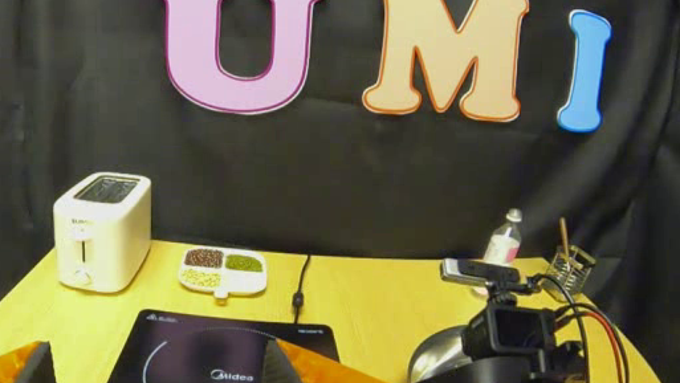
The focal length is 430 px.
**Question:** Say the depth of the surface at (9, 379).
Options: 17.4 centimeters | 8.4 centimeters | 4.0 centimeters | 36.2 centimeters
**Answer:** 8.4 centimeters

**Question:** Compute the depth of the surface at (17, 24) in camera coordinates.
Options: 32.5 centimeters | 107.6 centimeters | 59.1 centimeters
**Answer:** 59.1 centimeters

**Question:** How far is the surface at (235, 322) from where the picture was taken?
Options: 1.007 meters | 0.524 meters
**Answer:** 0.524 meters

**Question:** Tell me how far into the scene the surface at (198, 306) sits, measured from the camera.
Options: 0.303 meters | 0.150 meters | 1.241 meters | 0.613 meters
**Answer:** 0.613 meters

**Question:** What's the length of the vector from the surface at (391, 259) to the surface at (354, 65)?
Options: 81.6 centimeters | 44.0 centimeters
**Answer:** 44.0 centimeters

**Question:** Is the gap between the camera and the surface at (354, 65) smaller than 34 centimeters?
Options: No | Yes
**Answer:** No

